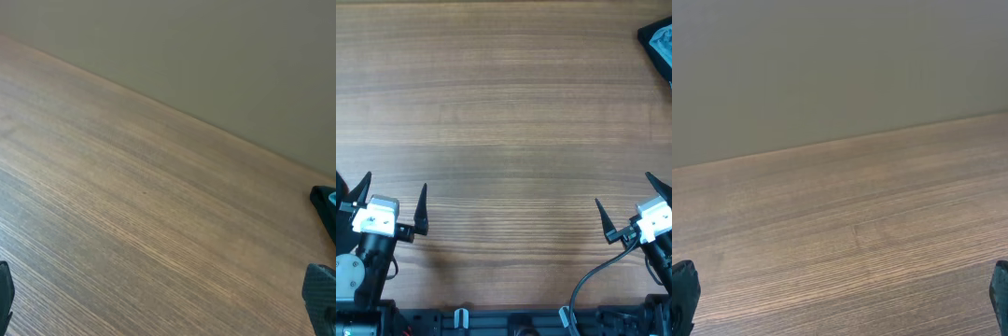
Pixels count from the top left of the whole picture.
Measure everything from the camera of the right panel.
| the surface at (693,95) camera range (mm) | 546 |
| viewer distance to the surface at (929,43) (mm) | 573 |
| the plain wall at (827,64) range from camera (mm) | 559 |
| depth reading for the surface at (672,298) (mm) | 82 |
| camera depth of the surface at (996,105) (mm) | 668 |
| closer to viewer the surface at (869,169) vs the surface at (976,269) | surface at (976,269) |
| viewer distance to the surface at (905,132) (mm) | 627 |
| estimated 3D distance, the plain wall at (827,64) to the surface at (672,298) (mm) | 527 |
